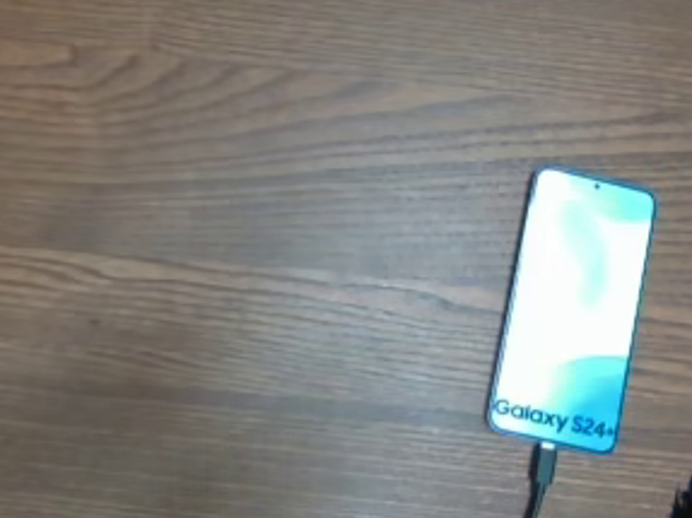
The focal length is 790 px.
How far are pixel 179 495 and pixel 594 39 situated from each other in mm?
369

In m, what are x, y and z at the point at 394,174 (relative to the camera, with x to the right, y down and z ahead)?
(0.028, -0.050, 0.467)

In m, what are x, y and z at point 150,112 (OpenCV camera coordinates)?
(-0.116, -0.087, 0.457)

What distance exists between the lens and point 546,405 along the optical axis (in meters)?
0.451

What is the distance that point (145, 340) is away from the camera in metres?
0.439

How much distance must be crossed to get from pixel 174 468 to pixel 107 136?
19.5 centimetres

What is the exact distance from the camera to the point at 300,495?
438 mm

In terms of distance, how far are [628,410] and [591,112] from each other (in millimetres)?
180

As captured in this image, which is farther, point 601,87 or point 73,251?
point 601,87

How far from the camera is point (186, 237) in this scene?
449mm

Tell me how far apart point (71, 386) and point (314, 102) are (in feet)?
0.710

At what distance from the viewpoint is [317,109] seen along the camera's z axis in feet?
1.534

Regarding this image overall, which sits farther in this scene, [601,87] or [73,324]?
[601,87]

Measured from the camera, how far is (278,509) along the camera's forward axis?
436 millimetres

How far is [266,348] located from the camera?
0.446m

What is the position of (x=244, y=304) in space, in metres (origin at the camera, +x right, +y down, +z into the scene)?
(-0.058, 0.026, 0.448)

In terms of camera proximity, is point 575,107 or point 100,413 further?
point 575,107

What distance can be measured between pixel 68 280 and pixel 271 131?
0.477ft

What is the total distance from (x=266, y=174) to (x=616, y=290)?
0.215 meters

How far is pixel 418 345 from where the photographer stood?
0.456 metres

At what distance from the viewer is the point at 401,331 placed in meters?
0.456
